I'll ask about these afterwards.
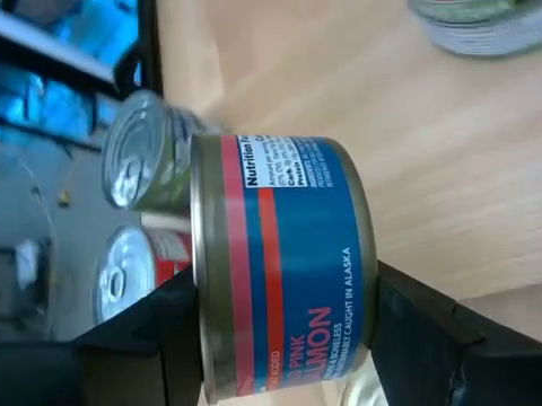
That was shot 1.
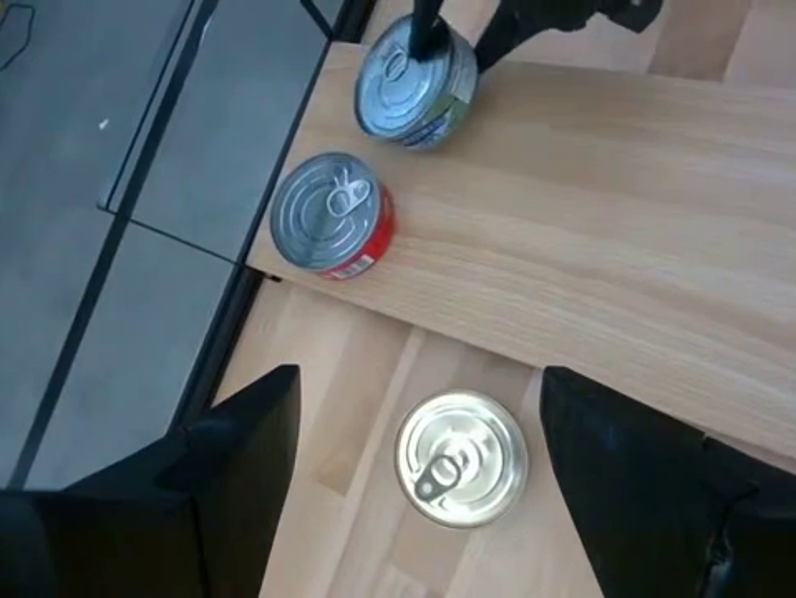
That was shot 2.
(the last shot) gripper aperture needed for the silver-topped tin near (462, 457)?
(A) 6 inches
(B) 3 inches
B
